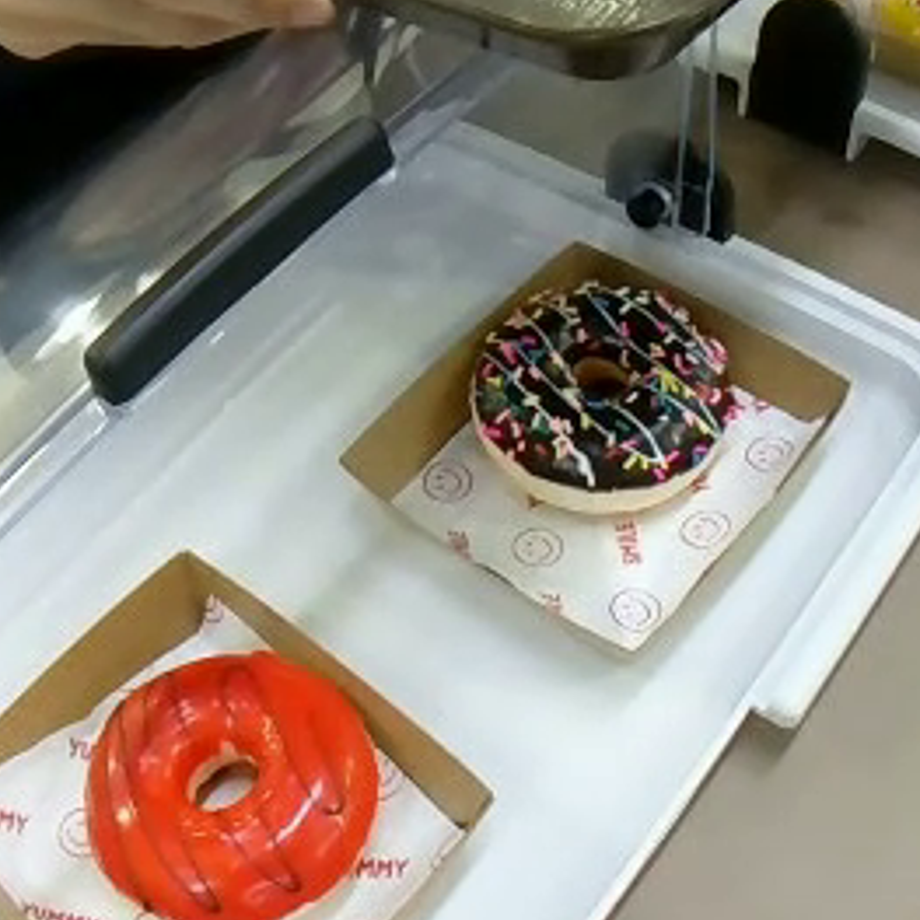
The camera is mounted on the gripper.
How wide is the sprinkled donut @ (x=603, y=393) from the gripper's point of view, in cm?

I'd say 9.0 centimeters.

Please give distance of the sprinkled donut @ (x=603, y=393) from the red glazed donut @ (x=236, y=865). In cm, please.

My estimate is 20.8 centimeters.

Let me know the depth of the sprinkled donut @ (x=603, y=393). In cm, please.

Around 44.9 centimeters.

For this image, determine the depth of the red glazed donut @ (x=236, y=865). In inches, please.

Its depth is about 14.1 inches.

